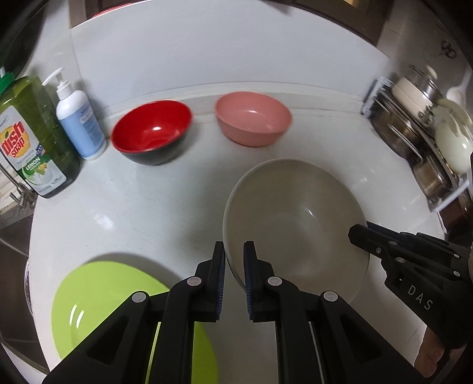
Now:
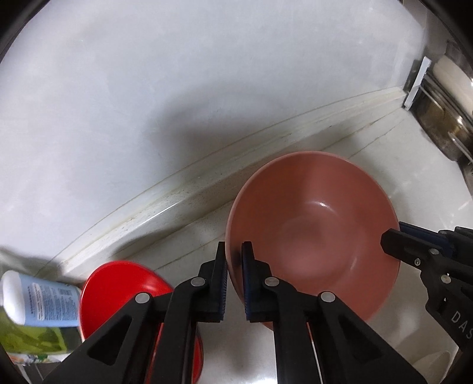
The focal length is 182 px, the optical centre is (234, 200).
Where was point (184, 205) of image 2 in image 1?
[199, 100]
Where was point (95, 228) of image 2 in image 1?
[151, 95]
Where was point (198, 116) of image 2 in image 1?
[220, 64]
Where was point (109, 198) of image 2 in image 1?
[170, 82]
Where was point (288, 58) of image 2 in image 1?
[260, 53]
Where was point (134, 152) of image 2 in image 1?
[192, 66]
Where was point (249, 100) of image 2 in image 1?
[240, 65]
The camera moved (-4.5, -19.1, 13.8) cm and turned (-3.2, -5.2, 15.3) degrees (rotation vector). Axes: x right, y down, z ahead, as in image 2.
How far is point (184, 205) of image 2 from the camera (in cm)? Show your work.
In image 1: (199, 100)
Lens distortion: too large to triangulate
Estimated depth: about 16.0 cm
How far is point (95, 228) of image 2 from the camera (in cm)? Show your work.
In image 1: (151, 95)
Lens distortion: too large to triangulate
Estimated depth: about 13.3 cm
